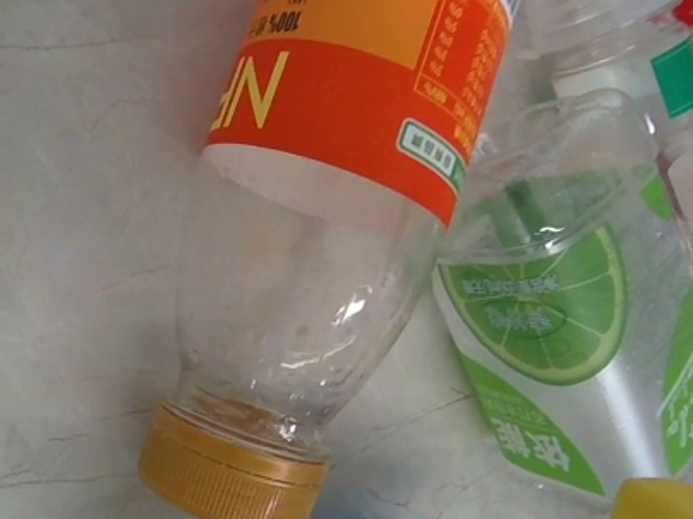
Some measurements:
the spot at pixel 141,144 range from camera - 16.0 centimetres
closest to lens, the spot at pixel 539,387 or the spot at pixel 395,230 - The spot at pixel 395,230
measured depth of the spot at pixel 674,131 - 20.2 centimetres
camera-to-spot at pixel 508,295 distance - 17.3 centimetres
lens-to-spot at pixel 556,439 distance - 18.8 centimetres
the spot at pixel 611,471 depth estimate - 18.2 centimetres
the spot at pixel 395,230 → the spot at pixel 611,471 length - 9.6 centimetres
